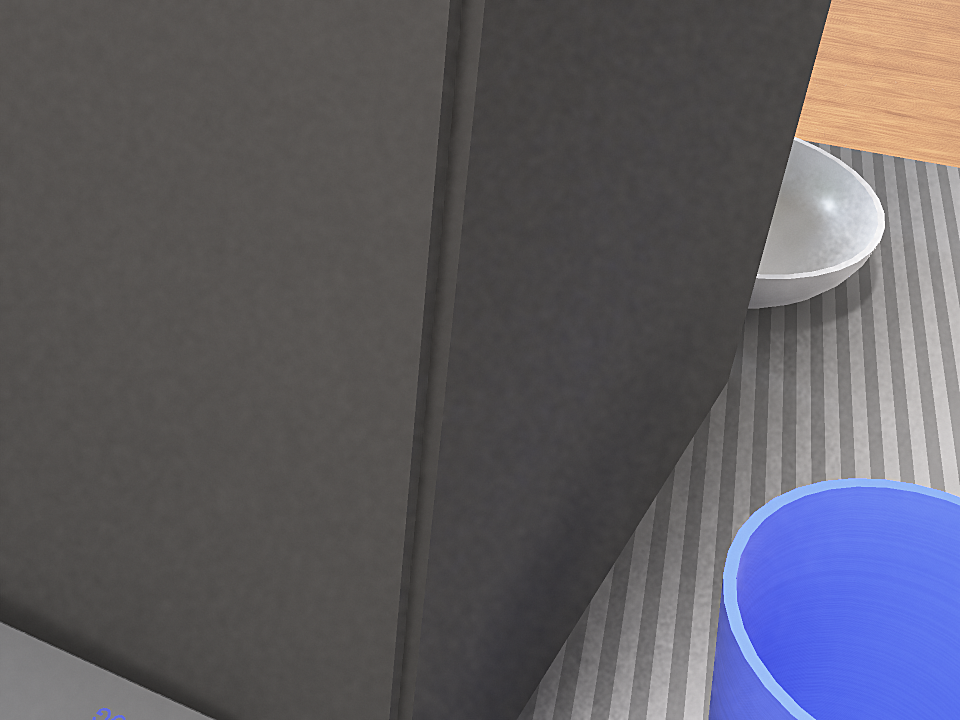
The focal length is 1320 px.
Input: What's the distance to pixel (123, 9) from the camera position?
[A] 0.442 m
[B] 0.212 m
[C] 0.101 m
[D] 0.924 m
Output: B
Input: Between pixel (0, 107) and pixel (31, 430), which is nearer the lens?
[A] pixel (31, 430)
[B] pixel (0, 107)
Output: B
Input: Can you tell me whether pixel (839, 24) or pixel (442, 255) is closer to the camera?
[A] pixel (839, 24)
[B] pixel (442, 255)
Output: B
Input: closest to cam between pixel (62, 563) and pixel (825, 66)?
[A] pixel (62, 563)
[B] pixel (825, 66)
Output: A
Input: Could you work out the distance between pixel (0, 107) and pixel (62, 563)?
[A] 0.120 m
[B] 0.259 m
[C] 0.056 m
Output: A
